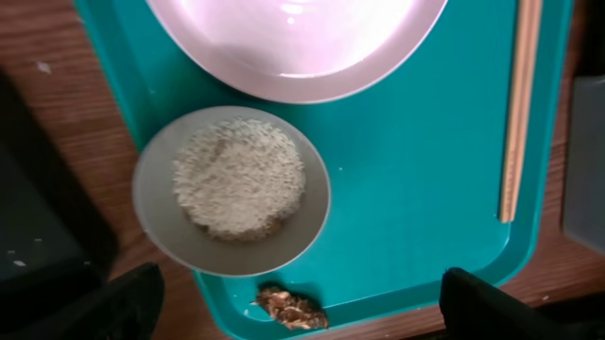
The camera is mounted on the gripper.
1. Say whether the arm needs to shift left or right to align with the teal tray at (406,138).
right
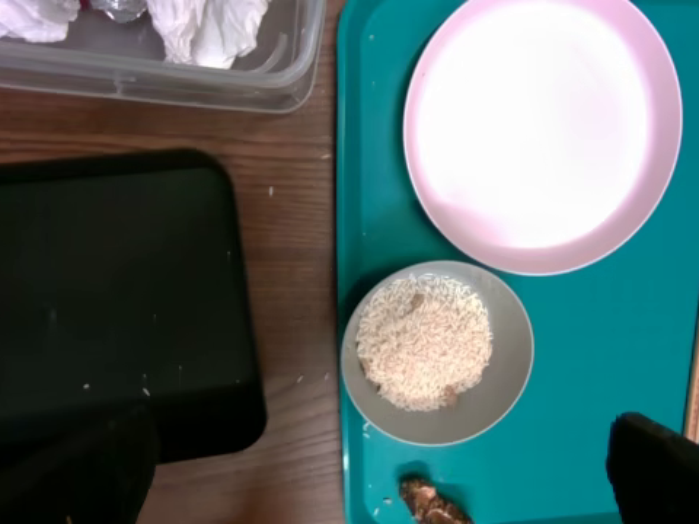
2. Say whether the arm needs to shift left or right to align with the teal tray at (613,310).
right
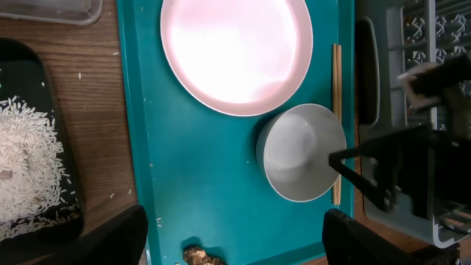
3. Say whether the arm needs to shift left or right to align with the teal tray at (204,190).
left
